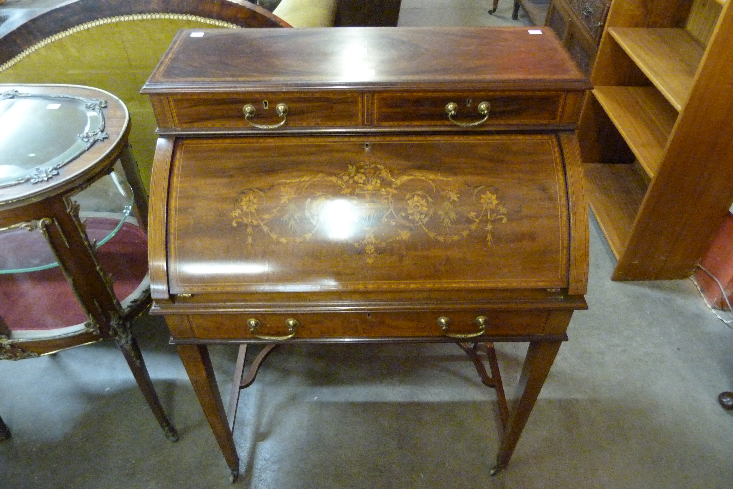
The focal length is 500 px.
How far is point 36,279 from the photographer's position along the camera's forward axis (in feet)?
5.10

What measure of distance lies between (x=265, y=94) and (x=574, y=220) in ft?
2.29

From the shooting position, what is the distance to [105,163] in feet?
4.21

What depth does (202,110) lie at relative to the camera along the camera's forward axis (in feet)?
3.51

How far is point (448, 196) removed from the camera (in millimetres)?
1091

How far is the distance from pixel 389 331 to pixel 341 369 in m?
0.80

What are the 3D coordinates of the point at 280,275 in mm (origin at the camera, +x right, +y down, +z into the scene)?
(-183, 66, 1068)

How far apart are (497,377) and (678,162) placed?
1027mm

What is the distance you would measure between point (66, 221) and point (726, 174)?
215 centimetres

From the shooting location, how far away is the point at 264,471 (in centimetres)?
161

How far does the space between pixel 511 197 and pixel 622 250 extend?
134 centimetres

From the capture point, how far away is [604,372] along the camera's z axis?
1.87m

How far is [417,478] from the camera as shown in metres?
1.59

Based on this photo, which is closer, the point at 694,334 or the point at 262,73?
the point at 262,73

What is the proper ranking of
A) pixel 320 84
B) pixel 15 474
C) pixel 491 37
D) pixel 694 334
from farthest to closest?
pixel 694 334, pixel 15 474, pixel 491 37, pixel 320 84

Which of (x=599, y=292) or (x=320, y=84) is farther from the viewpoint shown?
(x=599, y=292)

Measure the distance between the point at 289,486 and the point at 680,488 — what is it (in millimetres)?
1200

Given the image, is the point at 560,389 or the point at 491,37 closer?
the point at 491,37

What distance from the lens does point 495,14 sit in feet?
15.1

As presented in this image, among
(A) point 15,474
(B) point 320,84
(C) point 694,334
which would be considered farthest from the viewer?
(C) point 694,334

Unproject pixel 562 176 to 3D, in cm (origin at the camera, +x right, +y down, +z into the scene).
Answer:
(42, -15, 109)

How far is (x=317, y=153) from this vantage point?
1115 mm

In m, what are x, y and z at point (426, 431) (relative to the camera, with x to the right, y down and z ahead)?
(0.21, 0.63, 1.71)
